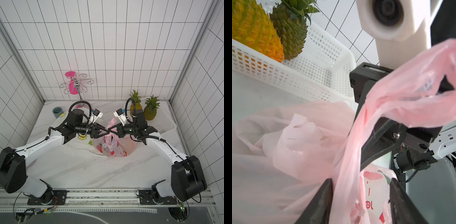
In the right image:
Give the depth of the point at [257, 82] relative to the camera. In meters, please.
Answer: Approximately 0.331 meters.
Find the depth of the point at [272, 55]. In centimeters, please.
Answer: I'd estimate 30.2 centimeters.
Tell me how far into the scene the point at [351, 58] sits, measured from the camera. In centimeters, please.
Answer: Maybe 46.7 centimeters.
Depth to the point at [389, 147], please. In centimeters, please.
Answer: Looks like 12.0 centimeters.
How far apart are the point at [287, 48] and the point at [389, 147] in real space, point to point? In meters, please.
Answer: Somewhere around 0.381 meters.
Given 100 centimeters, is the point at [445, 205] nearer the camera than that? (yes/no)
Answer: yes
